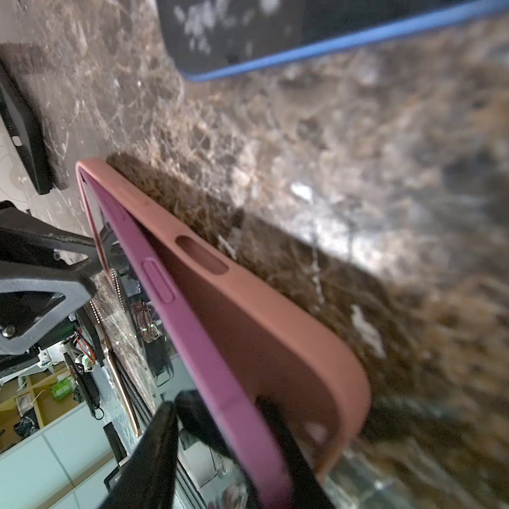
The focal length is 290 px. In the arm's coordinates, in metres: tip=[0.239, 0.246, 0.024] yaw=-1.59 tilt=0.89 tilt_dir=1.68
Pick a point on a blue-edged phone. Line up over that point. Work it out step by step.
Blue-edged phone: pixel (224, 37)
Spot straight below the gripper: (247, 386)
Gap right in the image ≈ -0.005 m
Gap up in the image ≈ 0.096 m
Image right, in the arm's axes = (cos(yaw), sin(yaw)) = (cos(-1.59), sin(-1.59)) = (-0.019, -1.000)
Image up, in the arm's axes = (-sin(yaw), cos(yaw)) = (1.000, -0.019)
Move = gap right × image right + gap up × image up = -0.005 × (-0.019, -1.000) + 0.096 × (1.000, -0.019) = (0.096, 0.003) m
New position = tip + move = (0.239, 0.246) + (0.096, 0.003) = (0.335, 0.249) m
Length of the move = √(0.096² + 0.003²) = 0.096 m
Lined up already (within 0.02 m)? 0.096 ≥ 0.02, so no
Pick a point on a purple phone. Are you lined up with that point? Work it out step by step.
Purple phone: pixel (122, 242)
Spot straight below the gripper: (247, 386)
Gap right in the image ≈ -0.037 m
Gap up in the image ≈ 0.047 m
Image right, in the arm's axes = (cos(yaw), sin(yaw)) = (cos(-1.59), sin(-1.59)) = (-0.019, -1.000)
Image up, in the arm's axes = (-sin(yaw), cos(yaw)) = (1.000, -0.019)
Move = gap right × image right + gap up × image up = -0.037 × (-0.019, -1.000) + 0.047 × (1.000, -0.019) = (0.048, 0.036) m
New position = tip + move = (0.239, 0.246) + (0.048, 0.036) = (0.287, 0.282) m
Length of the move = √(0.048² + 0.036²) = 0.060 m
Lined up (within 0.02 m)? 0.060 ≥ 0.02, so no
